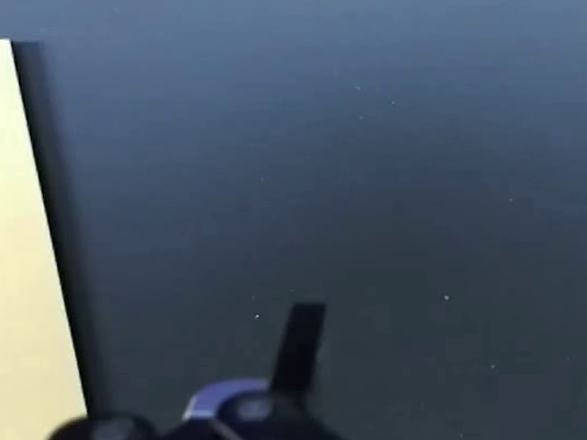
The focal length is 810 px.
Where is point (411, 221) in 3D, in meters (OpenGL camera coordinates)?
(0.073, -0.001, -0.491)

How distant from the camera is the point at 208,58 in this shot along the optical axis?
46.7cm

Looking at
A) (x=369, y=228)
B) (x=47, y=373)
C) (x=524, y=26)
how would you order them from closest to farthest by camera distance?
(x=524, y=26) → (x=369, y=228) → (x=47, y=373)

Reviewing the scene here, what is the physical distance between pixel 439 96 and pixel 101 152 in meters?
0.199

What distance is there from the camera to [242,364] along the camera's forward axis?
52.7 cm

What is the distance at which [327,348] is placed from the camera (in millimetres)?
521

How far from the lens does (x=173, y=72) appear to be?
471mm

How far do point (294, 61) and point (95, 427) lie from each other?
0.375 metres

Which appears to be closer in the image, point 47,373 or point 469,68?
point 469,68

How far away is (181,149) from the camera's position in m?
0.485

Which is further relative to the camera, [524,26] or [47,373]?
[47,373]

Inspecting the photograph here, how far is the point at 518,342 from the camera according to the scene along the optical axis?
513 mm

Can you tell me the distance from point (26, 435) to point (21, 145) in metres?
0.195

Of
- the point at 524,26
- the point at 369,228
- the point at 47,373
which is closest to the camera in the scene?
the point at 524,26

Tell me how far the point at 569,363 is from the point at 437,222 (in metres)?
0.135

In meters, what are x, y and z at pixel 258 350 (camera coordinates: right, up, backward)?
(-0.022, -0.084, -0.524)

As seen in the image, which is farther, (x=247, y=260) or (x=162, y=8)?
(x=247, y=260)

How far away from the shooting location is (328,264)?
50.3cm

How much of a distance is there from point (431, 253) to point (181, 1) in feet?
0.676

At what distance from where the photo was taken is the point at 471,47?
45.6 cm

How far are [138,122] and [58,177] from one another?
2.30 inches

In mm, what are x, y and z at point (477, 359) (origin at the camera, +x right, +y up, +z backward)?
(121, -92, -518)

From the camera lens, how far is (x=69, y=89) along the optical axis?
0.478 metres
